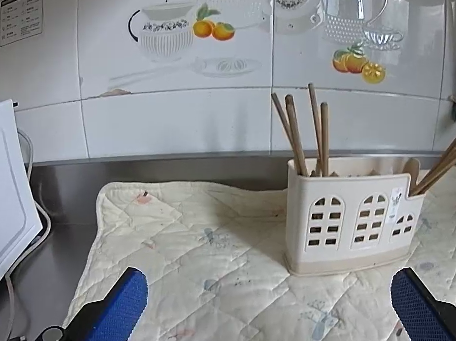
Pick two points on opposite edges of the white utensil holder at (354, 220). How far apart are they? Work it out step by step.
Actual size ≈ 15.6 cm
Edges: (352, 157), (356, 269)
Apparent size = √((356 - 352)² + (269 - 157)²) = 112 px
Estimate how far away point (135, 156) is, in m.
0.487
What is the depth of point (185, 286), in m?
0.362
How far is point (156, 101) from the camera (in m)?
0.458
